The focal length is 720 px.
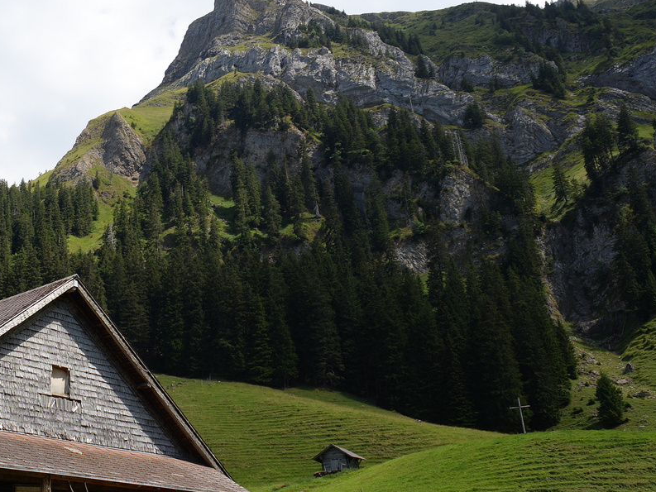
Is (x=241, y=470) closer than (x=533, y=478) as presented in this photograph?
No

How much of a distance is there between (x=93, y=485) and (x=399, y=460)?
49107 mm

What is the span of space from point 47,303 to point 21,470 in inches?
262

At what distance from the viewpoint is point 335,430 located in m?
80.1

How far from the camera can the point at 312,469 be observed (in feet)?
228

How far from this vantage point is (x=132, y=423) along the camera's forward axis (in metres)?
24.3

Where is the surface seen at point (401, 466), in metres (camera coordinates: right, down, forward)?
(5.74, 18.38, 62.65)

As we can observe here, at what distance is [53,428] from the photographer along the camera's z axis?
2159cm

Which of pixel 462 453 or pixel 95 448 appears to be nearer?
pixel 95 448

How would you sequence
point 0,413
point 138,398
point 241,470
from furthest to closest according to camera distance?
point 241,470
point 138,398
point 0,413

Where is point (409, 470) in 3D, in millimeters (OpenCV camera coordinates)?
(6142, 17923, 60106)

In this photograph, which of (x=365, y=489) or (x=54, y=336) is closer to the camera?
(x=54, y=336)

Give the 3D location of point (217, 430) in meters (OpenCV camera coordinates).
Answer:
(-12.20, 20.02, 77.94)

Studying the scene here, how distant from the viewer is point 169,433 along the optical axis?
2561cm

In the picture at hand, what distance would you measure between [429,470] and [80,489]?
4285 centimetres

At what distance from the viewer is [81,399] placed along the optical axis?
74.9ft

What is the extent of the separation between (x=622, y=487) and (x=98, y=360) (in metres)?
42.5

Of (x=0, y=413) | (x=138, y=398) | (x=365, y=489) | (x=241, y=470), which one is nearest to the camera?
(x=0, y=413)

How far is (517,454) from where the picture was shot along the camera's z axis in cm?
6116

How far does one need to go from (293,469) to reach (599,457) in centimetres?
2593

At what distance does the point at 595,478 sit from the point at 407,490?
1323 cm

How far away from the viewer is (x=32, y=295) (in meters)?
23.4

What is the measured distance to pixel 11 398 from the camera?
68.4ft
